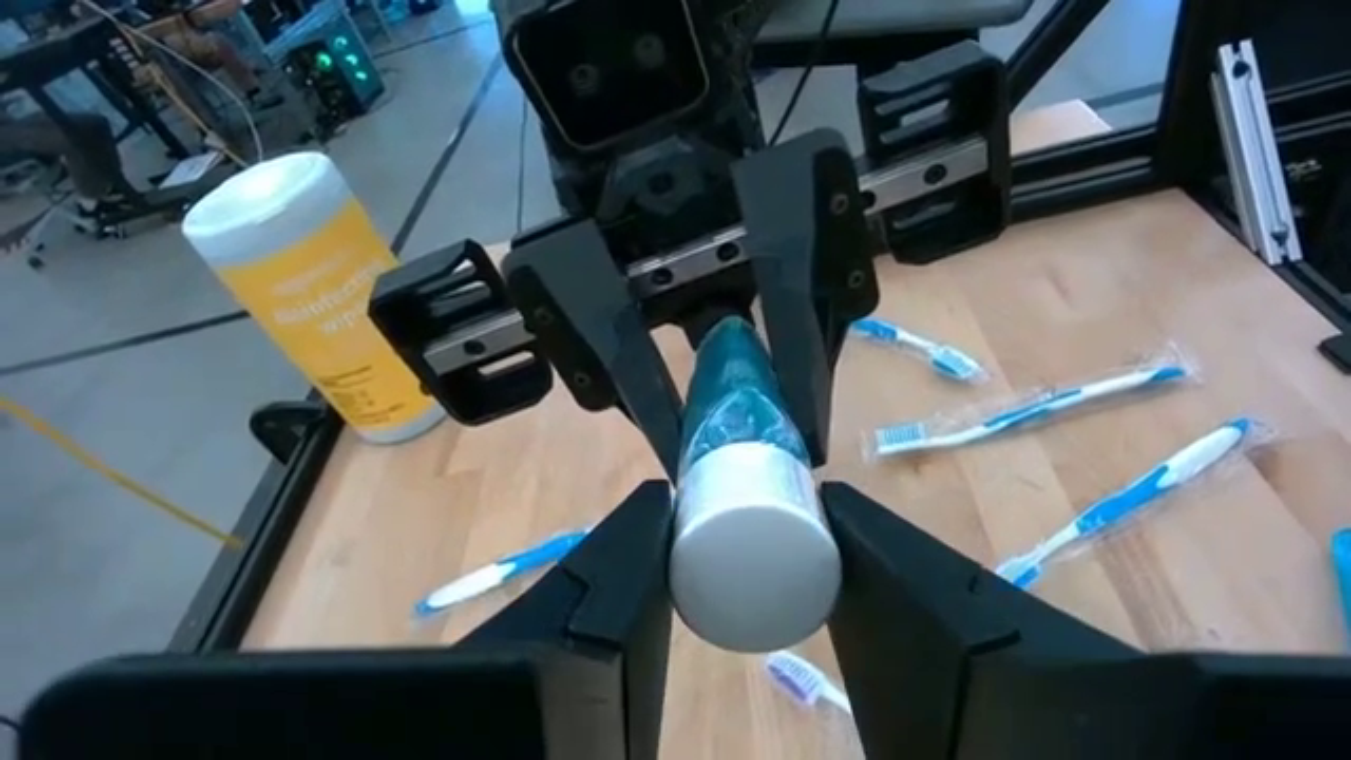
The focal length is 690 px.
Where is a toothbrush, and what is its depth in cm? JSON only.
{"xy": [1189, 463], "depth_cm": 36.0}
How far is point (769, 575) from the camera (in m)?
0.085
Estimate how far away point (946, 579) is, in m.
0.072
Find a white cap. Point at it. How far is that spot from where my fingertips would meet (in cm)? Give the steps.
Where the fingertips would meet: pixel (744, 506), depth ≈ 11.0 cm
White cap: pixel (752, 547), depth ≈ 8.4 cm
Forward = object depth - fingertip depth = 8.4 - 11.0 = -2.6 cm
Right of the fingertips ≈ -0.1 cm
Down from the fingertips ≈ 0.1 cm
Total distance = √(forward² + right² + down²) = √((-2.6)² + (-0.1)² + 0.1²) = 2.6 cm
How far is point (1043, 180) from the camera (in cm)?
56.1
